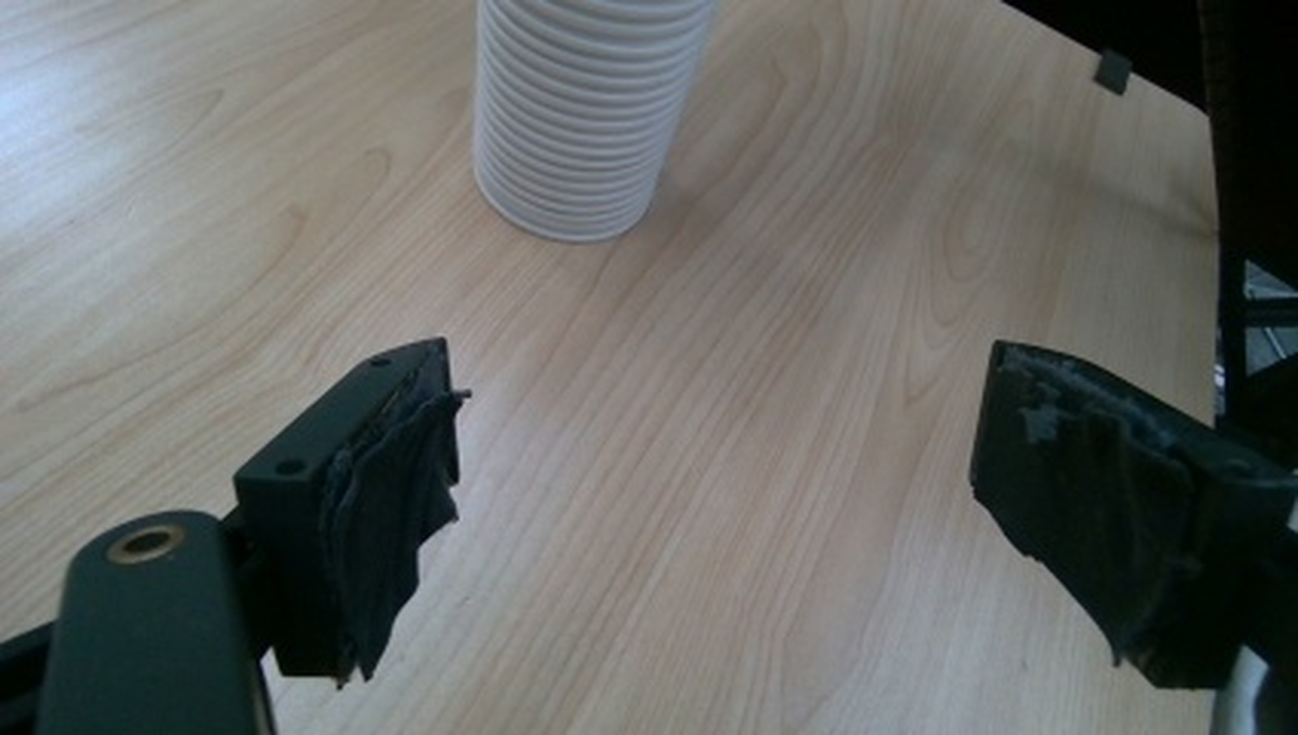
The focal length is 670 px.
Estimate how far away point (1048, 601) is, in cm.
22.3
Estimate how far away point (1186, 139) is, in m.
0.409
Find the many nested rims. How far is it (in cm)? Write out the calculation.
Position in the image: (580, 124)
Edge pixels: (476, 120), (678, 120)
Span in pixels = 678 - 476 = 202 px
Actual span ≈ 6.9 cm
Depth = focal length · actual span / span in pixels = 670 · 6.9 / 202 = 22.9 cm
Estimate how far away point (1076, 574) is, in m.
0.065
